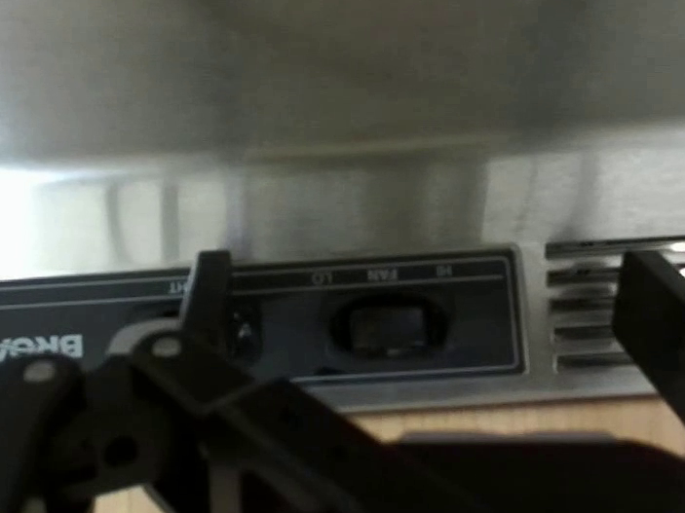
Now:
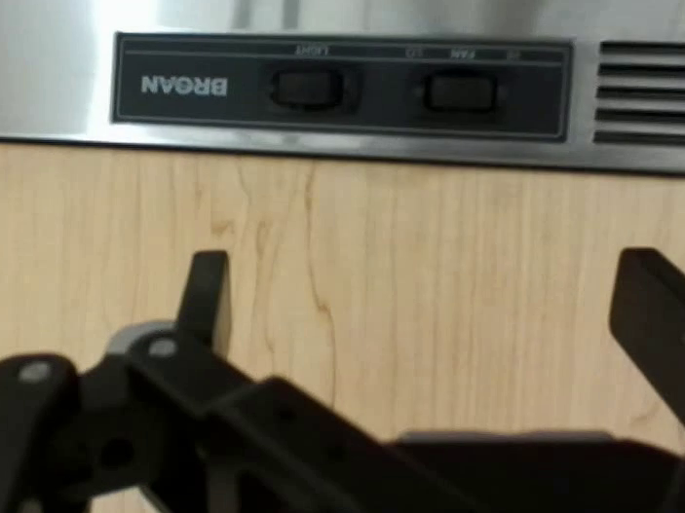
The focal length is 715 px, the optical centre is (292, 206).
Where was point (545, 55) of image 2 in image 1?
[482, 268]
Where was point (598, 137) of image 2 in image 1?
[562, 362]
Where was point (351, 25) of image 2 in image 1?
[244, 251]
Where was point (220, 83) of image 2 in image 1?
[73, 341]
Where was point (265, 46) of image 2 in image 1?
[129, 286]
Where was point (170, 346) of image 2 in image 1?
on the gripper
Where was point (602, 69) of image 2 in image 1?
[552, 278]
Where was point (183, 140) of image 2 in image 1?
hidden
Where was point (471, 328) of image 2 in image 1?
out of view
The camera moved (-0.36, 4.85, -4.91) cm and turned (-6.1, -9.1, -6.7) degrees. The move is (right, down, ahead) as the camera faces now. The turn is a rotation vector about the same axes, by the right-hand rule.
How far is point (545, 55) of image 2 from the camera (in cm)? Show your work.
Same point in image 1: (482, 268)
Lens distortion: small
Without the rotation = (482, 268) rotated by (6.1, 9.1, 6.7) degrees = (604, 223)
Disparity in y = 223 - 55 = 168 px
Pixels from centre = 223 - 206 = 17 px
Depth = (focal length * move down - pixels from centre * move ahead) / disparity = (715 * 4.85 - 17 * (-4.91)) / 168 = (3467.75 - (-83.47)) / 168 = 3551.22 / 168 = 21.1 cm
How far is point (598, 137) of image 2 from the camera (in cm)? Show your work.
Same point in image 1: (562, 362)
Lens distortion: small
Without the rotation = (562, 362) rotated by (6.1, 9.1, 6.7) degrees = (676, 331)
Disparity in y = 331 - 137 = 194 px
Pixels from centre = 331 - 206 = 125 px
Depth = (focal length * move down - pixels from centre * move ahead) / disparity = (715 * 4.85 - 125 * (-4.91)) / 194 = (3467.75 - (-613.75)) / 194 = 4081.5 / 194 = 21.0 cm
